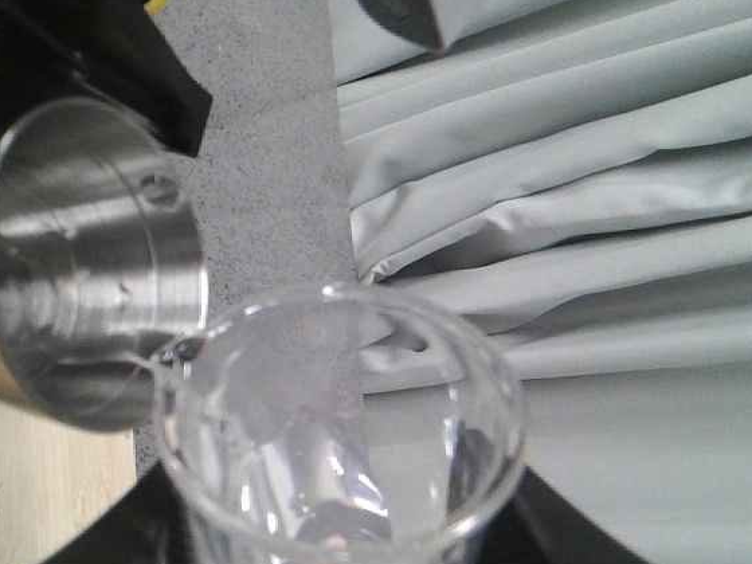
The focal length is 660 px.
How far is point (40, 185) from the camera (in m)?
0.096
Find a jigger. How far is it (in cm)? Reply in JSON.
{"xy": [63, 271], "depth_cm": 10.5}
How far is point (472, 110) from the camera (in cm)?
54.7
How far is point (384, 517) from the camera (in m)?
0.135
